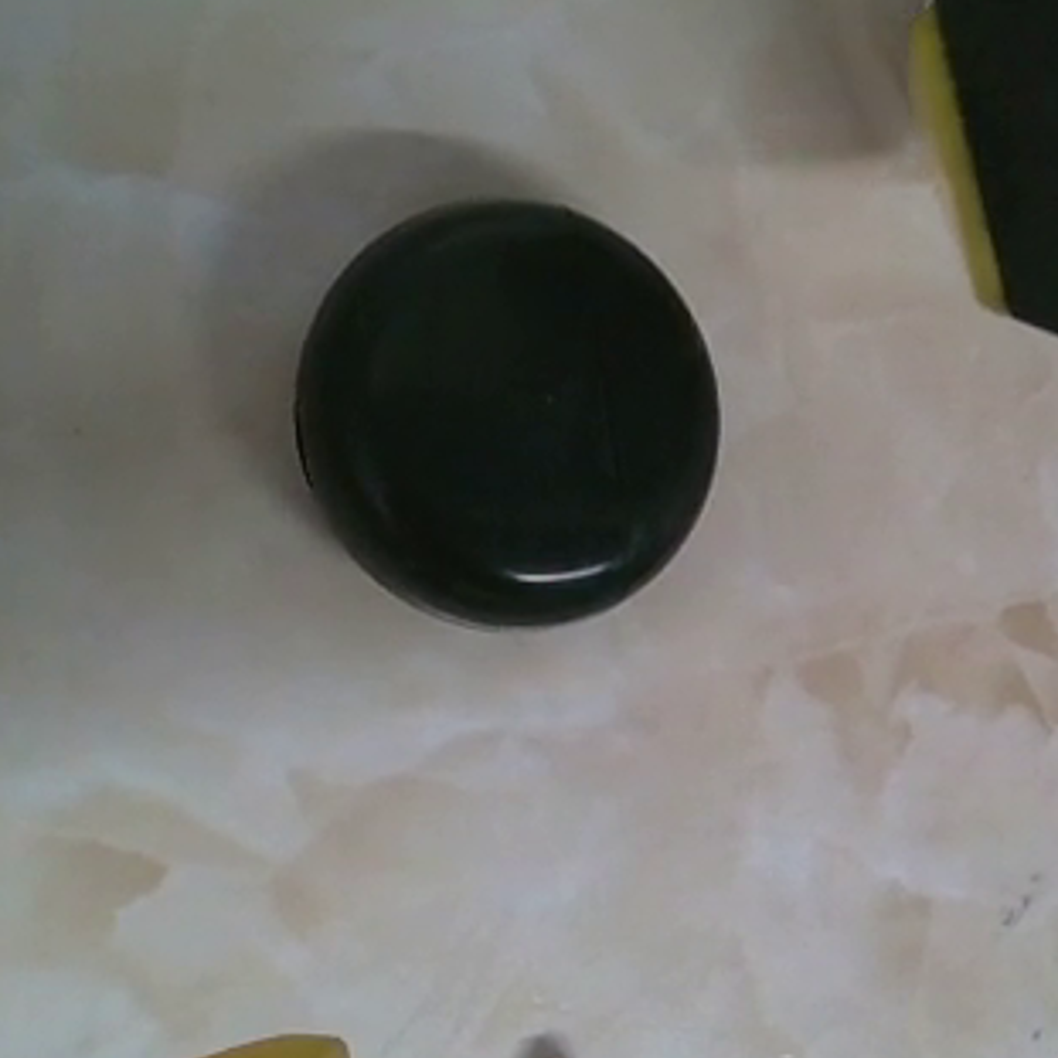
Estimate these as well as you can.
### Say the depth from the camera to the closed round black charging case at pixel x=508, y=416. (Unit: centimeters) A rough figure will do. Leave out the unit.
15

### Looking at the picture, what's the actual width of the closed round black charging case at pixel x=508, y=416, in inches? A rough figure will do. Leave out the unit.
2

